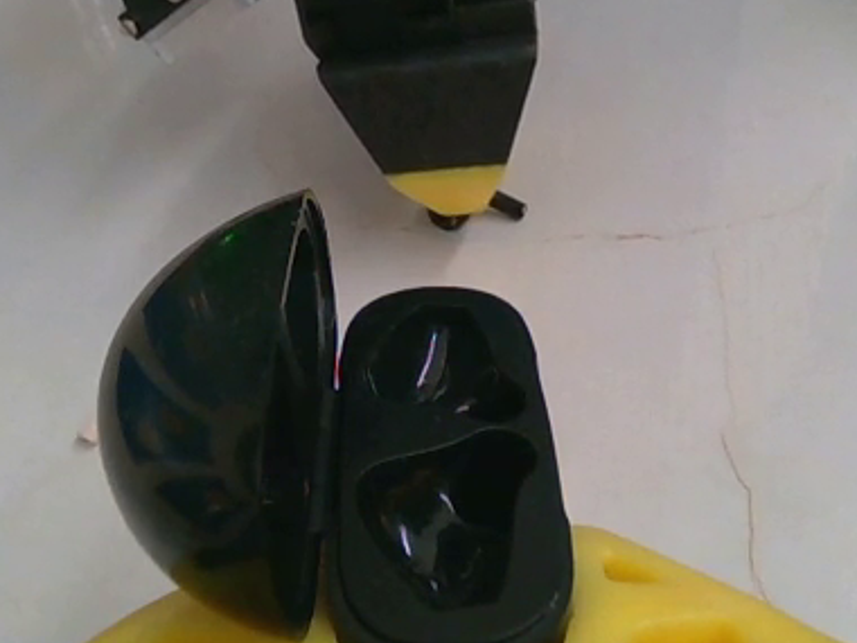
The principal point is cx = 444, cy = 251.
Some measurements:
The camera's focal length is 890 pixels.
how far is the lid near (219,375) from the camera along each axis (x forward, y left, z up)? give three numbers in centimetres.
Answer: (6.8, 1.7, -0.9)
